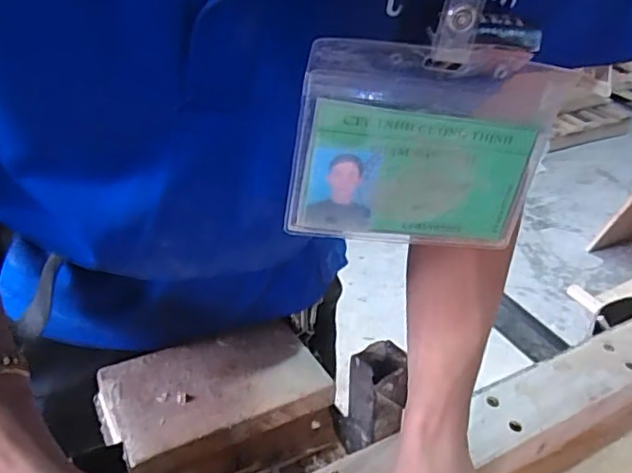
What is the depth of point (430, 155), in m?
0.226
